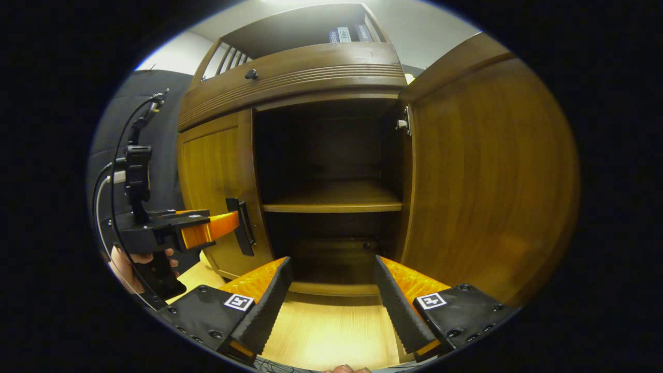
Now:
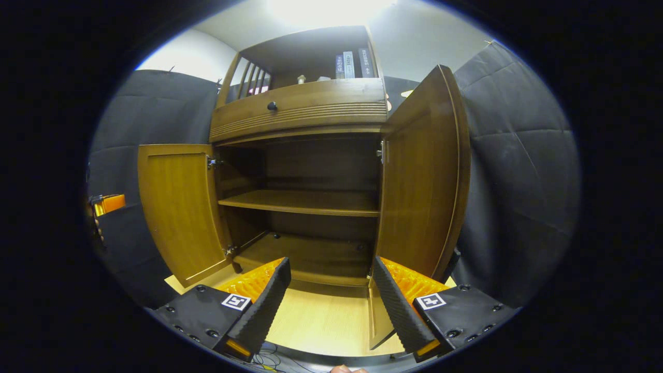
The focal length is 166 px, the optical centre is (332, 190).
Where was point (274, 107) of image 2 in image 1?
[254, 76]
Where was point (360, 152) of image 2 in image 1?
[361, 134]
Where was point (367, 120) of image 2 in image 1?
[381, 83]
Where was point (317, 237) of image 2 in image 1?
[315, 237]
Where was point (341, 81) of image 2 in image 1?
[340, 44]
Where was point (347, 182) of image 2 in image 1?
[347, 170]
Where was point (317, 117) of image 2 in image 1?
[313, 81]
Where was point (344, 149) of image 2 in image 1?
[341, 131]
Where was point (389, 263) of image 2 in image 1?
on the gripper
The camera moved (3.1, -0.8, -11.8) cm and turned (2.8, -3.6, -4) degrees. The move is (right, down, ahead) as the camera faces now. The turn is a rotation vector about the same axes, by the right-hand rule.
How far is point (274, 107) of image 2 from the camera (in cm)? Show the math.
Same point in image 1: (254, 76)
Lens distortion: too large to triangulate
Estimated depth: about 36.2 cm
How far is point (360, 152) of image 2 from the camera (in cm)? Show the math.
Same point in image 1: (361, 134)
Lens distortion: too large to triangulate
Estimated depth: about 68.0 cm
